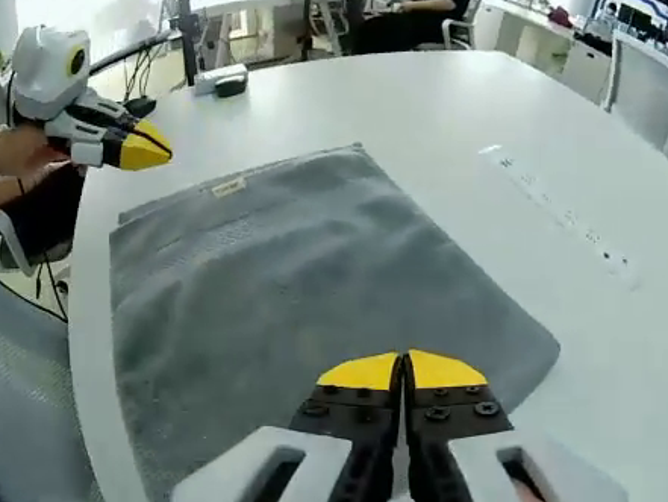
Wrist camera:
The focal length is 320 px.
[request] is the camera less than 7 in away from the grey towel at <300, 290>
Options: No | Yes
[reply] No
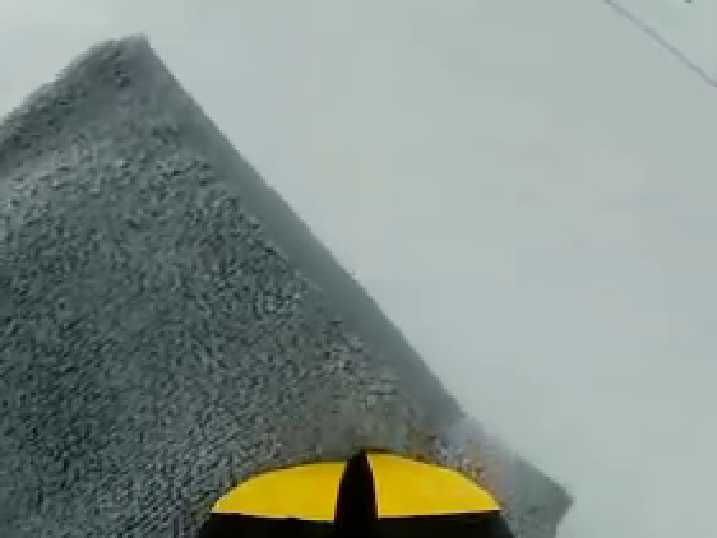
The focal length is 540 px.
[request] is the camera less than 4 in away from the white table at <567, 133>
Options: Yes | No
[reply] No
